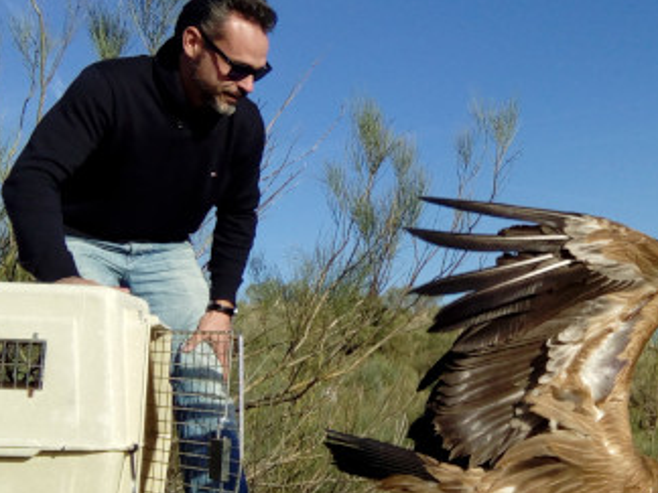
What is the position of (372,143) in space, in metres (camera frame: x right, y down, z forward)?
(0.34, -0.78, 8.15)

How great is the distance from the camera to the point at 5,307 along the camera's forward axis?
352 cm

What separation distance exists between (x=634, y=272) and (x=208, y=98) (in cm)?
193

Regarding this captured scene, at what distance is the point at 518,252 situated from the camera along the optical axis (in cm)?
444

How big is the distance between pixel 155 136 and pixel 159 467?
4.44ft

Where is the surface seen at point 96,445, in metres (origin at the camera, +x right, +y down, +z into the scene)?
(-0.72, 0.63, 3.51)

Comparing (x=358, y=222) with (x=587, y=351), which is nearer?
(x=587, y=351)

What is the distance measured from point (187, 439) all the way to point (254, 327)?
363cm

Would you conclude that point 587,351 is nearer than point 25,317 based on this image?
No

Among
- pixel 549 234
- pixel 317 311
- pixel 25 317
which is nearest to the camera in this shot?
pixel 25 317

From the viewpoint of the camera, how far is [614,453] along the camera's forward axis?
4.43m

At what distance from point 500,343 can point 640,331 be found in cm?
60

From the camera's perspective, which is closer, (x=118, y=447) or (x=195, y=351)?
(x=118, y=447)

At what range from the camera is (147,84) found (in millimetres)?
4597

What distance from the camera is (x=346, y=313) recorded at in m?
7.39

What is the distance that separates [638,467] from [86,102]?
2.75m

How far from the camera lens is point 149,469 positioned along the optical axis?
176 inches

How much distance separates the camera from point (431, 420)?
4519 millimetres

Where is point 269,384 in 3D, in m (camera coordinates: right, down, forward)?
(-0.39, 0.92, 7.27)

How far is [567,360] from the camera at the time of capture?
4.44 meters

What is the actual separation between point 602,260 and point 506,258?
15.8 inches

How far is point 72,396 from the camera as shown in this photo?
11.6 ft

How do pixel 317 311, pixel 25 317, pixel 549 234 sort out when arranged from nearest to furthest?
pixel 25 317, pixel 549 234, pixel 317 311
